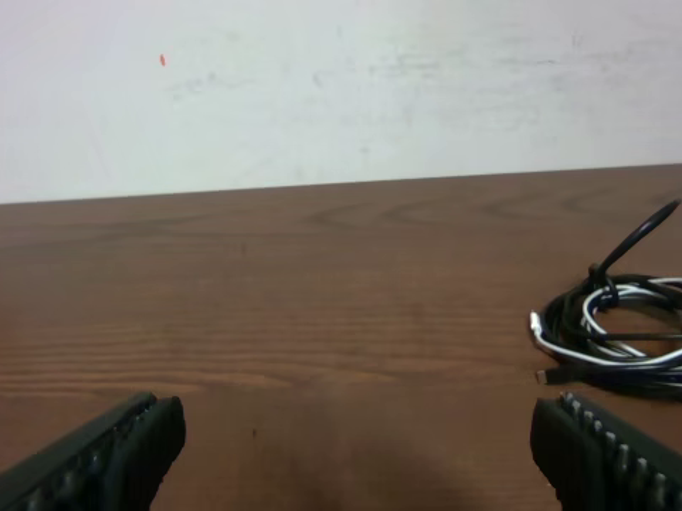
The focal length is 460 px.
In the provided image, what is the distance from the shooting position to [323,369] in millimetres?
333

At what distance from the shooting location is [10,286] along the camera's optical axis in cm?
46.1

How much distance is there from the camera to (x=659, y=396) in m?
0.28

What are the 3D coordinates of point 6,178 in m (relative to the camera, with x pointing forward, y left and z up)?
(0.622, 0.442, 0.102)

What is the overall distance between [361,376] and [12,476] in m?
0.27

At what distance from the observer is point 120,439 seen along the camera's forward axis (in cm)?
8.0

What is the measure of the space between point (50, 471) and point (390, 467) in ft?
0.75

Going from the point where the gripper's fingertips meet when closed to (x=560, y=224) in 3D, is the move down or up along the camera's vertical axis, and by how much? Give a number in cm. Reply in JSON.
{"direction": "up", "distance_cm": 6.7}

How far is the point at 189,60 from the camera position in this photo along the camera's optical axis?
1.773ft

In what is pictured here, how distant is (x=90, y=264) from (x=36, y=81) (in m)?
0.25

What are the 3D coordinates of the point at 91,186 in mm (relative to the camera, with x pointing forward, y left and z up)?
(626, 332, 92)

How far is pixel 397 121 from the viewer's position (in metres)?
0.57

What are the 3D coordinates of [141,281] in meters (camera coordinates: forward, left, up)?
(0.451, 0.192, -0.025)

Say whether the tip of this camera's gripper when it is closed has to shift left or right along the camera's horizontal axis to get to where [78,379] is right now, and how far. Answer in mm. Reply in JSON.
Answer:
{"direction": "left", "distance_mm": 195}

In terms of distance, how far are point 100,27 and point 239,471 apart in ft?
1.66

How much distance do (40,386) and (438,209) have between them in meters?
0.41

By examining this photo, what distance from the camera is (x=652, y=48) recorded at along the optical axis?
1.703 feet

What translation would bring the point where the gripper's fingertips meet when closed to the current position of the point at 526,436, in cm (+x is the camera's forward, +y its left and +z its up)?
(17.5, -10.8, -7.5)

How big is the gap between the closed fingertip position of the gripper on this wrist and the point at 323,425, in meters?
0.21

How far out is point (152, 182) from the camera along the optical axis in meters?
0.62

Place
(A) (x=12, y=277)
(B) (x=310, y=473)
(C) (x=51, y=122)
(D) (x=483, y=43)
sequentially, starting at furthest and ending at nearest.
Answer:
(C) (x=51, y=122) > (D) (x=483, y=43) > (A) (x=12, y=277) > (B) (x=310, y=473)

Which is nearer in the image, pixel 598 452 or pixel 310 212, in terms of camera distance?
pixel 598 452

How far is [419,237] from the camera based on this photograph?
1.583 feet

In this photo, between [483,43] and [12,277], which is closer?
[12,277]

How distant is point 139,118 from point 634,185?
0.61m

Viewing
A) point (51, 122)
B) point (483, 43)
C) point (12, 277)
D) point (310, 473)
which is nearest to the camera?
point (310, 473)

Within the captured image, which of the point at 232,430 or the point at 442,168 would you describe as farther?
the point at 442,168
